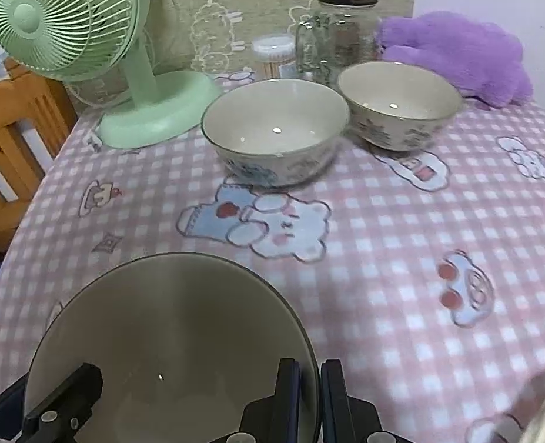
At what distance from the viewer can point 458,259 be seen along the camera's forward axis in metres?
0.270

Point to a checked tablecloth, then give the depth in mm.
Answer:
(427,253), 277 mm

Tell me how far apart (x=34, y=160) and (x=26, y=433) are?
69.3cm

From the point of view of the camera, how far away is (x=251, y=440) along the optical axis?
73 mm

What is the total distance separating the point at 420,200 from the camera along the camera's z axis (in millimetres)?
317

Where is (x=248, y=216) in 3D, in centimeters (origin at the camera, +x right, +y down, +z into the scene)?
(-2.1, -0.5, 32.2)

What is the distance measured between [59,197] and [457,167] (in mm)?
448

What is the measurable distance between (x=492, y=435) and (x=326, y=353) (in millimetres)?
132

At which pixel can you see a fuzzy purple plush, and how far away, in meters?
(462, 50), 0.392 meters

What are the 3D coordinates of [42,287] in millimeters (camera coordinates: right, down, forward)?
(-225, 54, 296)

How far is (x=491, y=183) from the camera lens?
0.326 m

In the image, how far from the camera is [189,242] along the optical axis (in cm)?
31.1

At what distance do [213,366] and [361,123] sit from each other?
0.835 ft

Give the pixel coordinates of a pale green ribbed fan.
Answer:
(66, 3)

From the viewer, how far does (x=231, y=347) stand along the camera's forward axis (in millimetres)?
155

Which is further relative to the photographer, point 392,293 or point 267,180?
point 267,180

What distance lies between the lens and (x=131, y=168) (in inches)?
15.48

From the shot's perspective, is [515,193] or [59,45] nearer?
[59,45]

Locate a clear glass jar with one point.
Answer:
(345,30)

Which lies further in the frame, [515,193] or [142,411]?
[515,193]

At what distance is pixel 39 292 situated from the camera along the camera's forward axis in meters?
0.293
